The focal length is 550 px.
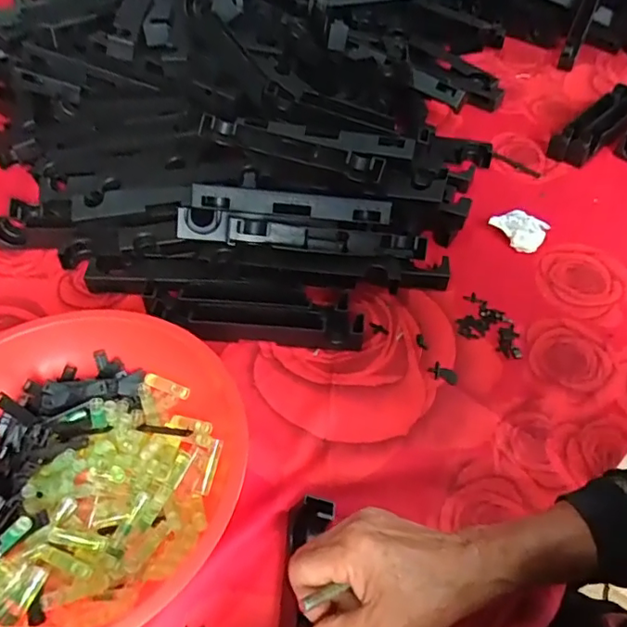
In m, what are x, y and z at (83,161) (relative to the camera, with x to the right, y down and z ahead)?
(-0.269, -0.177, 0.645)

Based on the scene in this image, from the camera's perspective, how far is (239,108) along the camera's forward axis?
66.3cm

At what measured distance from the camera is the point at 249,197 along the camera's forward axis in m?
0.538

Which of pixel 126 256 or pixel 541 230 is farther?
pixel 541 230

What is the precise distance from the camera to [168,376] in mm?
454

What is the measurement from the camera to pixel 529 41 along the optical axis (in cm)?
95.8

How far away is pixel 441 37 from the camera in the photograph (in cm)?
91.5

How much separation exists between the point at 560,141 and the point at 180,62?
0.492 metres

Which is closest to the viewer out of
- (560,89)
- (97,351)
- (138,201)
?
(97,351)

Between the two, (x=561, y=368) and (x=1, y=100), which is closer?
(x=561, y=368)

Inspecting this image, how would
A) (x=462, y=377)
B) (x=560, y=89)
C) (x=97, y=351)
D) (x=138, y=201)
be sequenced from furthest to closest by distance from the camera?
(x=560, y=89), (x=138, y=201), (x=462, y=377), (x=97, y=351)

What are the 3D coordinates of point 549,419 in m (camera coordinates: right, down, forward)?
(0.209, 0.094, 0.488)

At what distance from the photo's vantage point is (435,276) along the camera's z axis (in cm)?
57.1

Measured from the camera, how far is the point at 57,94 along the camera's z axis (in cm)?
66.8

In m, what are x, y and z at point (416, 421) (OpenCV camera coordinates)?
(0.089, 0.093, 0.474)

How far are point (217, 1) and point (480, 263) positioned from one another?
1.736 feet

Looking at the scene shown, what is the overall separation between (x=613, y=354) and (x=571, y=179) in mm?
281

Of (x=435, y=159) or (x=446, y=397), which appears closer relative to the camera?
(x=446, y=397)

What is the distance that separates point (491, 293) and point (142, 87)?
19.01 inches

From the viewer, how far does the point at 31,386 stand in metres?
0.438

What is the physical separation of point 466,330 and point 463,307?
0.099 feet

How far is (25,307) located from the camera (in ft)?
1.811

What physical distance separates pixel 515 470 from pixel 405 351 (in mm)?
146
